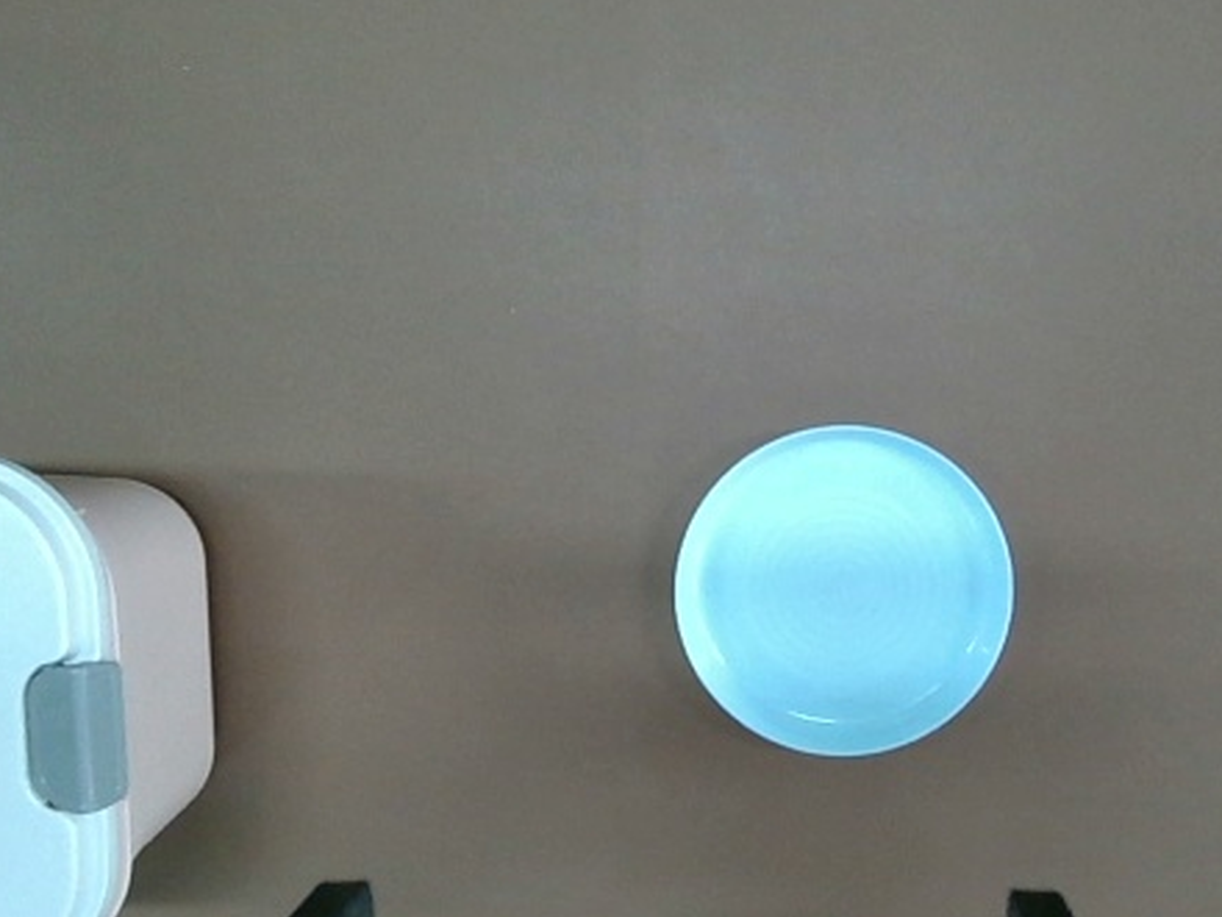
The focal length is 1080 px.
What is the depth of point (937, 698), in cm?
60.5
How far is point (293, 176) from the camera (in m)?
0.572
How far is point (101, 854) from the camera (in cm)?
46.7
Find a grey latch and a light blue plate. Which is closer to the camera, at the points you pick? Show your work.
Grey latch: at (76, 729), depth ≈ 45.0 cm
Light blue plate: at (848, 559), depth ≈ 59.9 cm
Depths: 45.0 < 59.9
Closer to the camera: grey latch
